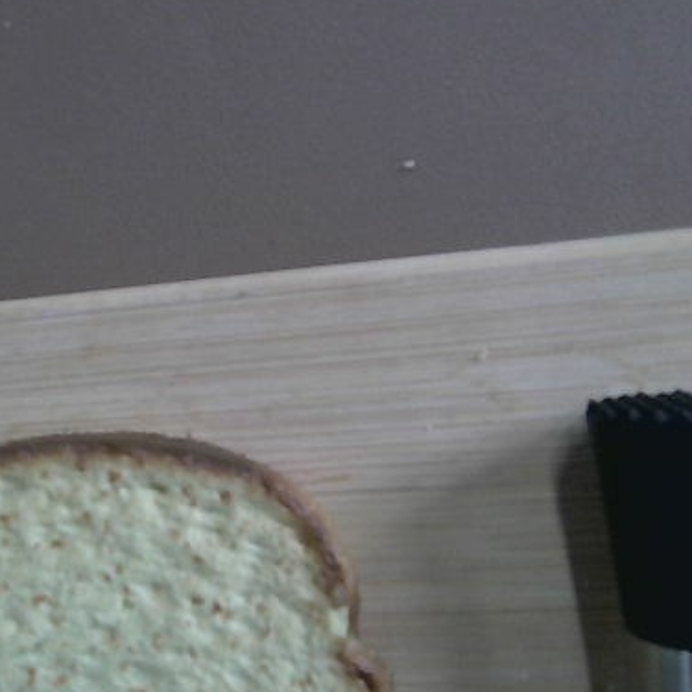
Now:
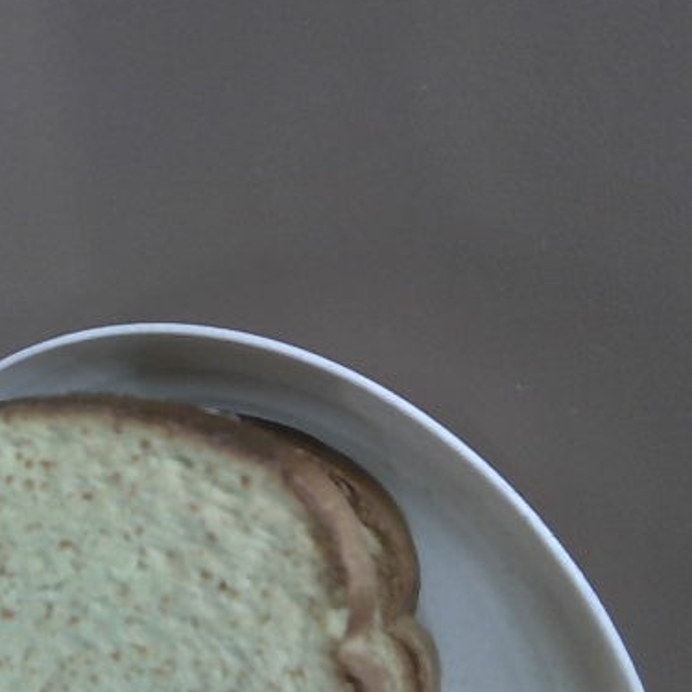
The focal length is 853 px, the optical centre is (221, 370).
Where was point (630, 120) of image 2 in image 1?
out of view
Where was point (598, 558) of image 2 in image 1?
out of view
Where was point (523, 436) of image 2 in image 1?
out of view
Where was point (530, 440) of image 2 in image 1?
out of view
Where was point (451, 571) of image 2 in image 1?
out of view
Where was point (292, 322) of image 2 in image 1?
out of view
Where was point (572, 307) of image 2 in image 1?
out of view
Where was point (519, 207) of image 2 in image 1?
out of view
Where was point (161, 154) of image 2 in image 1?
out of view
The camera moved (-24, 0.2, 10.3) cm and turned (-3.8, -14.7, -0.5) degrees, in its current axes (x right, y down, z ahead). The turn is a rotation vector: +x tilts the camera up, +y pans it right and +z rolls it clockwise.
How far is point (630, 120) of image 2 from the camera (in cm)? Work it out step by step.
In image 1: out of view, so can't triangulate
Depth: about 16.2 cm
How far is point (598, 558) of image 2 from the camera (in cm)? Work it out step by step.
In image 1: out of view, so can't triangulate
Depth: about 17.1 cm
